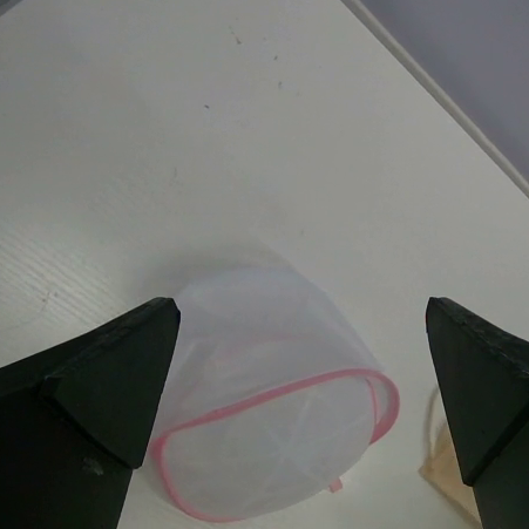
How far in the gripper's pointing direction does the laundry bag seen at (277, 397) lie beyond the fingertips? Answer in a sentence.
Along the tool axis, the laundry bag seen at (277, 397) sits beyond the tool tip by 3.7 cm.
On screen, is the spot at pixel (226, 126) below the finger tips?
No.
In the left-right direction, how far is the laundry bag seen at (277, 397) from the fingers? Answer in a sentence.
Lining my fingers up with the laundry bag seen at (277, 397) takes a sideways move of 2.1 cm to the left.
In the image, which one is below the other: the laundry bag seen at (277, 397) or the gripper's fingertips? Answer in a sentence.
The laundry bag seen at (277, 397) appears below the gripper's fingertips in the image.
